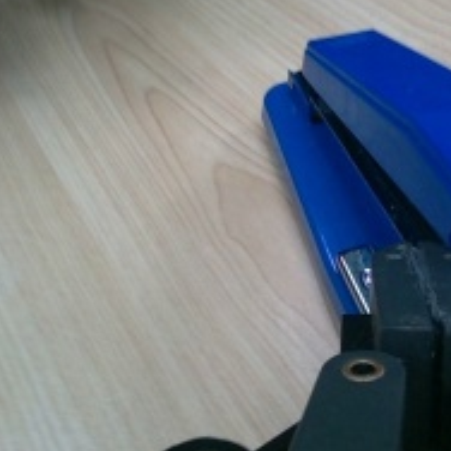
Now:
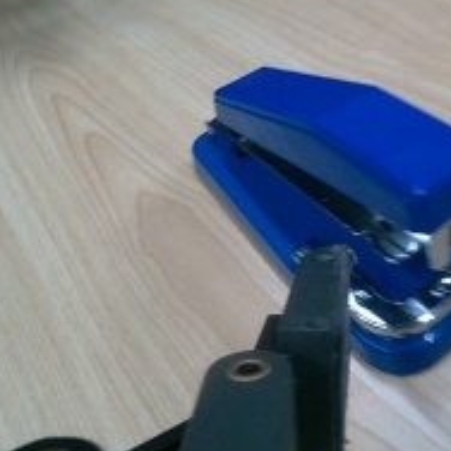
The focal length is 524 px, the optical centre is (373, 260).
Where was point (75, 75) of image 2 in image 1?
[126, 19]
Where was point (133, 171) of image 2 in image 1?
[205, 138]
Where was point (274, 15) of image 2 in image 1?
out of view
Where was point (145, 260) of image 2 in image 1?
[230, 245]
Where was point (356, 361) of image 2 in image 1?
out of view
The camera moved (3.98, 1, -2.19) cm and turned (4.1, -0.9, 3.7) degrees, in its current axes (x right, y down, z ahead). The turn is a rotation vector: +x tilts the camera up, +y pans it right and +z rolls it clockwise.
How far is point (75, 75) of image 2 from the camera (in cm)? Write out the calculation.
Match in image 1: (126, 19)
Lens distortion: small
Corrected for the turn = (126, 19) rotated by (-4.1, 0.9, -3.7) degrees = (130, 80)
Disparity in x = 130 − 75 = 55 px
Pixels from centre = 130 − 373 = -243 px
Depth = (focal length × move right − pixels from centre × move ahead) / disparity = (524 × 3.98 − (-243) × (-2.19)) / 55 = (2085.52 − 532.17) / 55 = 1553.35 / 55 = 28.2 cm
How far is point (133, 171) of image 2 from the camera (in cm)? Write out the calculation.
Match in image 1: (205, 138)
Lens distortion: small
Corrected for the turn = (205, 138) rotated by (-4.1, 0.9, -3.7) degrees = (210, 188)
Disparity in x = 210 − 133 = 77 px
Pixels from centre = 210 − 373 = -163 px
Depth = (focal length × move right − pixels from centre × move ahead) / disparity = (524 × 3.98 − (-163) × (-2.19)) / 77 = (2085.52 − 356.97) / 77 = 1728.55 / 77 = 22.4 cm
